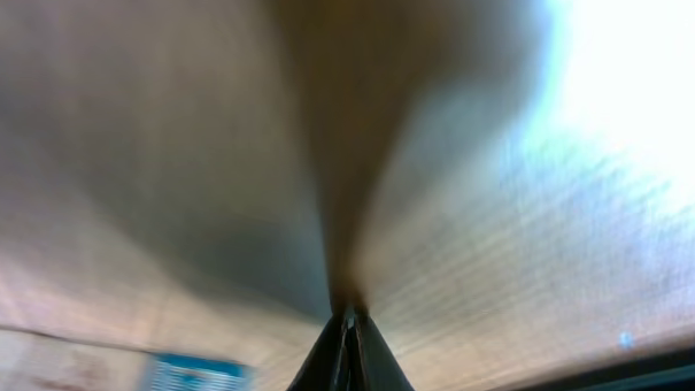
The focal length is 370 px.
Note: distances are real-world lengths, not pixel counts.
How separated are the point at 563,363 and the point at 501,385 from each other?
26 mm

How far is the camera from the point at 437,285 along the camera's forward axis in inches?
3.17

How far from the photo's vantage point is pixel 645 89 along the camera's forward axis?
4.5 cm

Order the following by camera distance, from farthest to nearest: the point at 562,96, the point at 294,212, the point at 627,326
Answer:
the point at 627,326 > the point at 294,212 > the point at 562,96

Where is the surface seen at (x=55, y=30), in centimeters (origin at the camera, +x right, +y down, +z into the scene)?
(-3.4, -1.9, 4.3)

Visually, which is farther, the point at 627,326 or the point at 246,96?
the point at 627,326

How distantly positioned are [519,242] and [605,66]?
0.111 ft

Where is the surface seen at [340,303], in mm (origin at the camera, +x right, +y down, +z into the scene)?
(-2, 26, 89)

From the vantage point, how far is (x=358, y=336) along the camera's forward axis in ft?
0.258

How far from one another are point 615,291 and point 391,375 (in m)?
0.054

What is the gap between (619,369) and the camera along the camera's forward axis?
0.113 m

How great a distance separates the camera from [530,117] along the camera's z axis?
4.8 centimetres

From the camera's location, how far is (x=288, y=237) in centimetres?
7.1

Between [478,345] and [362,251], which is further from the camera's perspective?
[478,345]

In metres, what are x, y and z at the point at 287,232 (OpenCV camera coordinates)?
(-0.011, 0.007, 0.070)

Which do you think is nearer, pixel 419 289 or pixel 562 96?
pixel 562 96

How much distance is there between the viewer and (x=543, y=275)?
7.5cm

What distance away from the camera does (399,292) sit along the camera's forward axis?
0.274 ft

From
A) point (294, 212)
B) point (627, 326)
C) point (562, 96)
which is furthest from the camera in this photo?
point (627, 326)

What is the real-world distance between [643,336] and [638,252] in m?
0.045

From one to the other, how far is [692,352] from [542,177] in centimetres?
9.3

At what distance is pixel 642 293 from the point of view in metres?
0.080

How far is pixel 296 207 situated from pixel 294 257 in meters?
0.014
